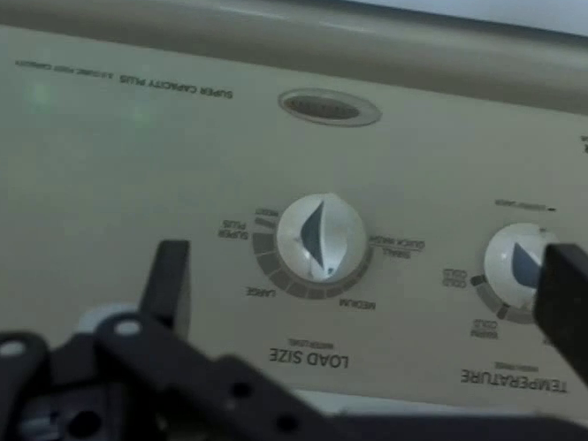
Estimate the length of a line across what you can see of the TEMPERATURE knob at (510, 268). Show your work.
Real span ~ 3.8 cm
Endpoints: (500, 303), (525, 222)
Span in the image = sqrt((525 - 500)**2 + (303 - 222)**2) = 85 px
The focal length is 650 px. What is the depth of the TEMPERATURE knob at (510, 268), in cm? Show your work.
Distance from the camera = focal length * real span / span in the image = 650 * 3.8 / 85 = 29.1 cm
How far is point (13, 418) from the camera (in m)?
0.092
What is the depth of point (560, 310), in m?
0.149
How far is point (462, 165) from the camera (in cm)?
30.6
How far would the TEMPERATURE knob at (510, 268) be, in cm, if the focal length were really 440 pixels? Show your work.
Distance from the camera = focal length * real span / span in the image = 440 * 3.8 / 85 = 19.7 cm
